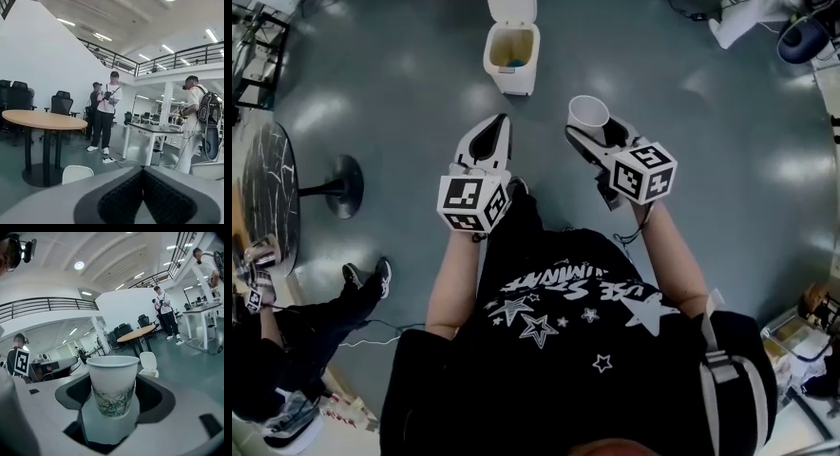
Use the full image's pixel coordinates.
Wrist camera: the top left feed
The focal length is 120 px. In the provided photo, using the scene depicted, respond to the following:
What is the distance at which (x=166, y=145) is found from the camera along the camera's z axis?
373.8cm

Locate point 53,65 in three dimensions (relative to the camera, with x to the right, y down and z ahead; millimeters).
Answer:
(-1619, -1230, 3145)

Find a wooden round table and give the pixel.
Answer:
(44, 120)

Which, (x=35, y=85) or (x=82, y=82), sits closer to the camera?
(x=35, y=85)

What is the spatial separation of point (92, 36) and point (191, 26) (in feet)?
19.786

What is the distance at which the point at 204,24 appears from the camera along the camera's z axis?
11.007 ft

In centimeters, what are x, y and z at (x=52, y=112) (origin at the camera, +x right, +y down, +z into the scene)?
(-138.4, 0.3, 280.3)

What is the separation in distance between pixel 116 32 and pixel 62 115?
7.149 metres

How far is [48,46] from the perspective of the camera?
3.037 meters

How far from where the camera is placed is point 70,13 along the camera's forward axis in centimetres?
589.0

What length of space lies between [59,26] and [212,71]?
461.7 cm

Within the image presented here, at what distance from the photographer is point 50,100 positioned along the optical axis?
3.172 meters

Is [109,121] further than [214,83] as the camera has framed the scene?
No

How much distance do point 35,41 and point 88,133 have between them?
9.475 feet

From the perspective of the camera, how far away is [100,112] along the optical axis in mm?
2666

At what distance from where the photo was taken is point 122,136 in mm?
4096

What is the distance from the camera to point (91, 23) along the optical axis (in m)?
6.520
